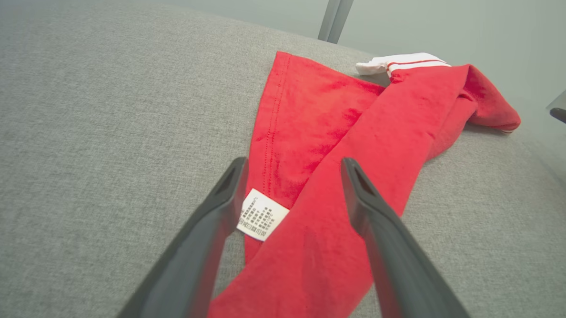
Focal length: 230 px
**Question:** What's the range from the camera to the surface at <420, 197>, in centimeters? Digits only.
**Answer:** 18.6

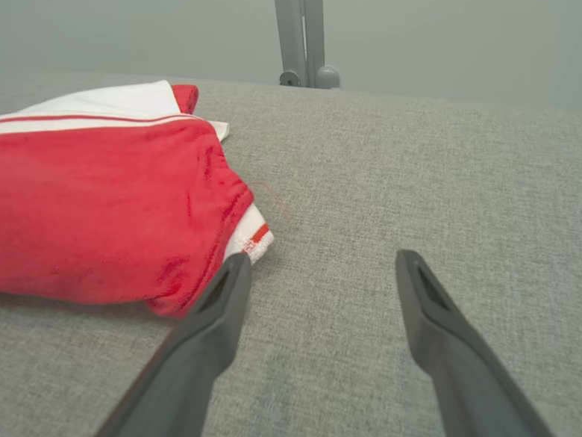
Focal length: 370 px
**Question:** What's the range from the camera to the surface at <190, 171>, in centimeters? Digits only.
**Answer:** 16.3

